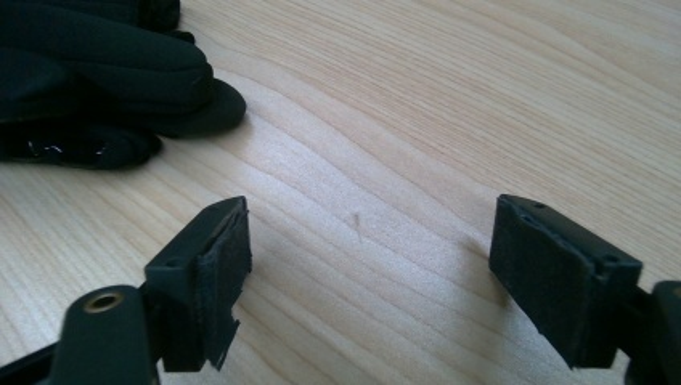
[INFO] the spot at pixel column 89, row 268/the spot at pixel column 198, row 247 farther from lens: The spot at pixel column 89, row 268
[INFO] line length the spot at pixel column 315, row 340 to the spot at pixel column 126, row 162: 3.4 inches
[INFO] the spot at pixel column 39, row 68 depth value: 3.9 inches
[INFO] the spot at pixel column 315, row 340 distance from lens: 3.7 inches
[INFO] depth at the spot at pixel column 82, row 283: 4.0 inches
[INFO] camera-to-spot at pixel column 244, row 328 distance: 3.8 inches
